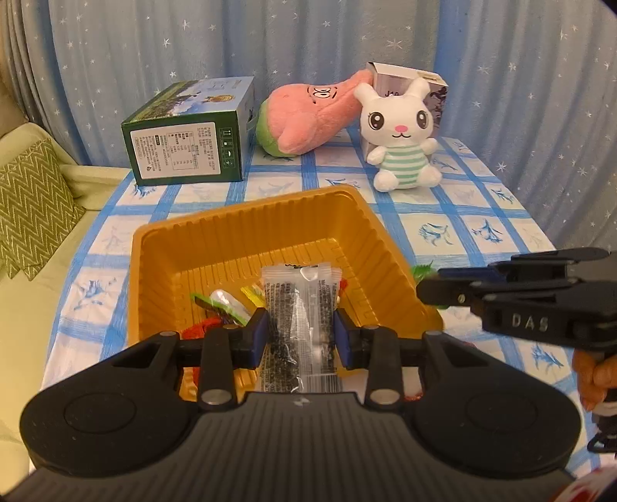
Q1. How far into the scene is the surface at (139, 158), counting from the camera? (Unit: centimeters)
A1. 41.9cm

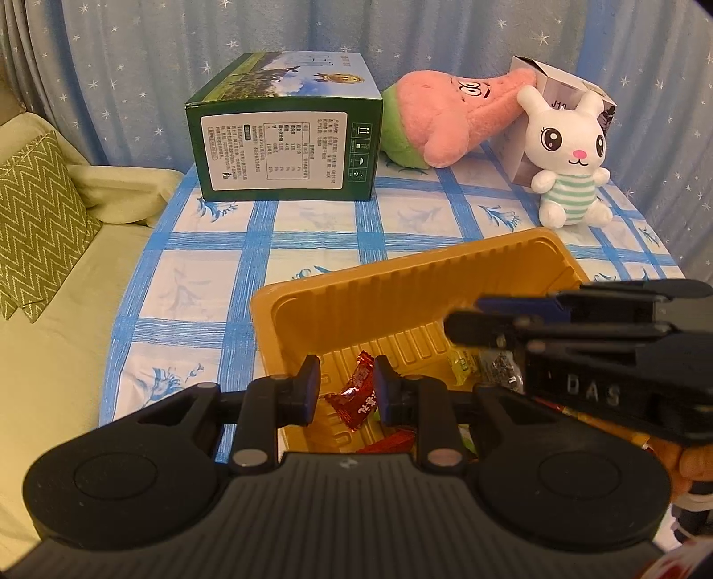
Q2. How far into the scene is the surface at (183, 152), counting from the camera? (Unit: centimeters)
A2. 82.4cm

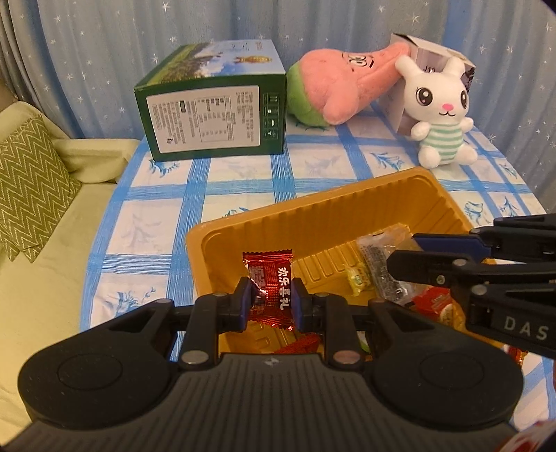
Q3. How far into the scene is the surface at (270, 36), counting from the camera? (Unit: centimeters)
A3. 53.8cm

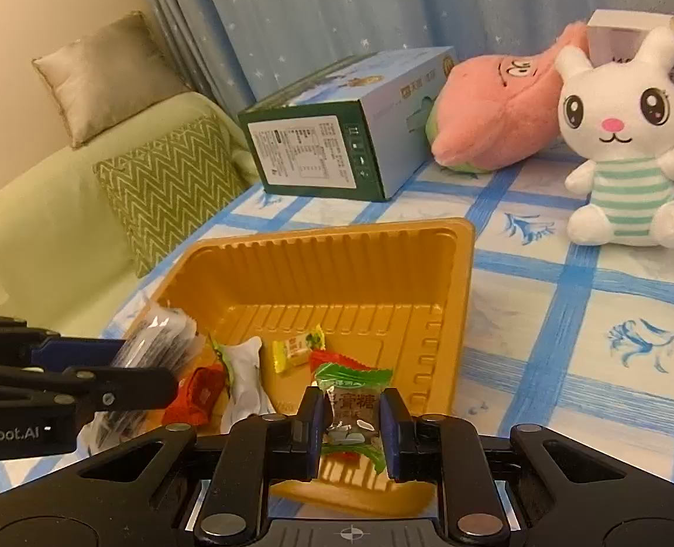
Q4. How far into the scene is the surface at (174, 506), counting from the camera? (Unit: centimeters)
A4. 6.9cm

